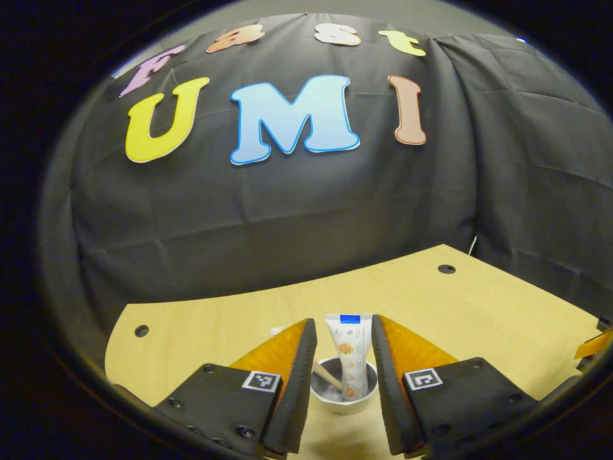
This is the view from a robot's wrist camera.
From the look of it, the spot at pixel column 320, row 205 is 66 centimetres from the camera.
The estimated depth of the spot at pixel column 329, row 250 from the camera is 69 centimetres.
Relative to the camera, the spot at pixel column 258, row 200 sits at a depth of 62 centimetres.
Of the spot at pixel column 280, row 292 and the spot at pixel column 350, row 345, the more distant from the viewpoint is the spot at pixel column 280, row 292.
Checking the spot at pixel column 393, row 267 against the spot at pixel column 435, row 299, the one with less depth is the spot at pixel column 435, row 299.
